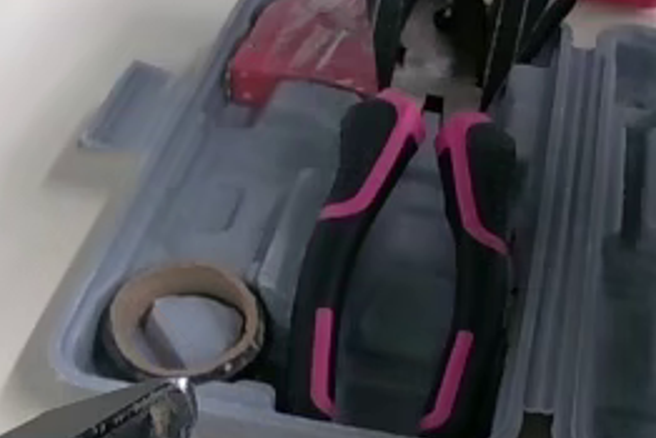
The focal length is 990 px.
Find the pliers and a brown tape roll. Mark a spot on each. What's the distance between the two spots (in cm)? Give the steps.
Pliers: at (444, 31), depth ≈ 31.8 cm
Brown tape roll: at (171, 281), depth ≈ 26.0 cm
Gap across the image ≈ 10.9 cm
Depth gap = 31.8 − 26.0 = 5.8 cm
Distance = √(gap across the image² + depth gap²) = √(10.9² + 5.8²) = 12.3 cm
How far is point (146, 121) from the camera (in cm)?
30.2
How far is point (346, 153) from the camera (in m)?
0.28
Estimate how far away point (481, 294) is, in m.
0.26
